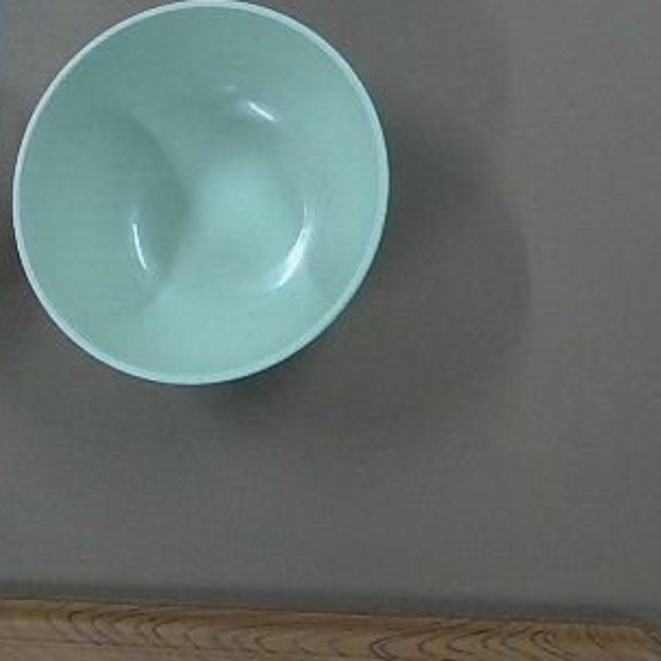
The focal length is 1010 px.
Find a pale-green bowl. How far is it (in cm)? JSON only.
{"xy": [205, 179], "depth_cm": 40.1}
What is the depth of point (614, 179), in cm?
38.1
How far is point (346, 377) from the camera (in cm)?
38.6
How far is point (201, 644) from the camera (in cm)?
36.7
